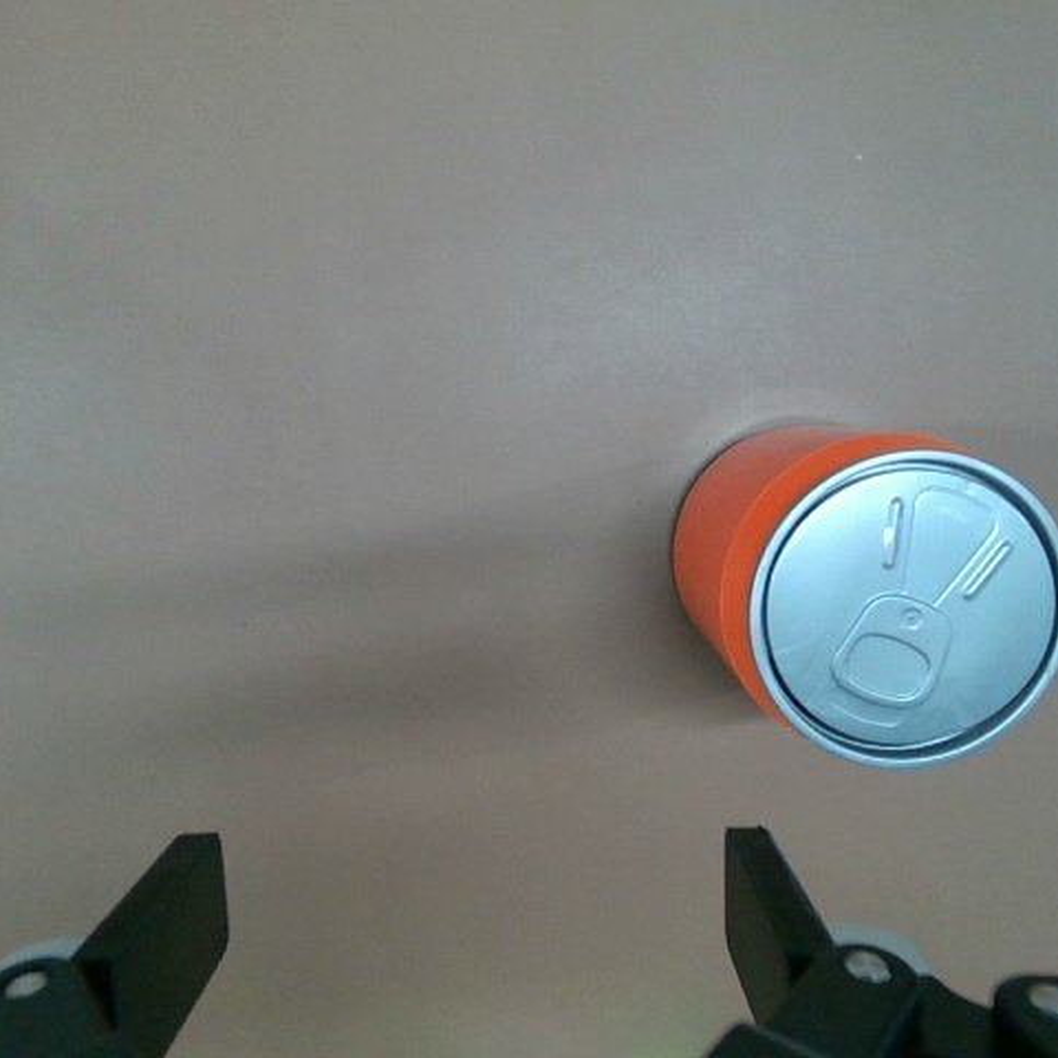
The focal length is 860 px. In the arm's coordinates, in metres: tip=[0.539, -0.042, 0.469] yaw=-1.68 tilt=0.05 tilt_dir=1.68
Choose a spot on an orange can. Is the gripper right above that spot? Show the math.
Orange can: pixel (880, 596)
Going straight down, the gripper lands at: (540, 532)
Offset right in the picture ≈ 0.178 m
Offset up in the picture ≈ -0.010 m
Picture right, in the arm's axes = (cos(yaw), sin(yaw)) = (cos(-1.68), sin(-1.68)) = (-0.109, -0.994)
Picture up, in the arm's axes = (-sin(yaw), cos(yaw)) = (0.994, -0.109)
Move = offset right × picture right + offset up × picture up = 0.178 × (-0.109, -0.994) + (-0.010) × (0.994, -0.109) = (-0.029, -0.176) m
Goal = tip + move = (0.539, -0.042) + (-0.029, -0.176) = (0.510, -0.218) m
Length of the move = √((-0.029)² + (-0.176)²) = 0.178 m
Lined up (within 0.02 m)? 0.178 ≥ 0.02, so no
